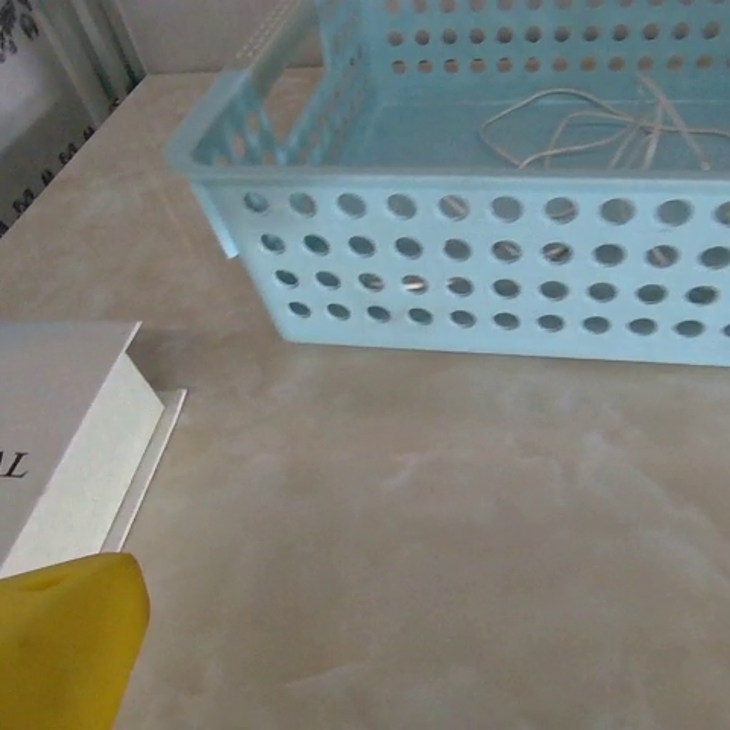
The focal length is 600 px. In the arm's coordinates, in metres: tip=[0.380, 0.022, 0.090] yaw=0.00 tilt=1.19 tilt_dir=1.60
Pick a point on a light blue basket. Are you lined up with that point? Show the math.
Light blue basket: pixel (568, 291)
Going straight down, the gripper lands at: (457, 707)
Error right in the image ≈ 0.037 m
Error up in the image ≈ 0.106 m
Image right, in the arm's axes = (cos(yaw), sin(yaw)) = (cos(0.00), sin(0.00)) = (1.000, 0.000)
Image up, in the arm's axes = (-sin(yaw), cos(yaw)) = (0.000, 1.000)
Move = error right × image right + error up × image up = 0.037 × (1.000, 0.000) + 0.106 × (0.000, 1.000) = (0.037, 0.106) m
Goal = tip + move = (0.380, 0.022) + (0.037, 0.106) = (0.417, 0.128) m
Length of the move = √(0.037² + 0.106²) = 0.112 m
Lined up (within 0.02 m)? 0.112 ≥ 0.02, so no
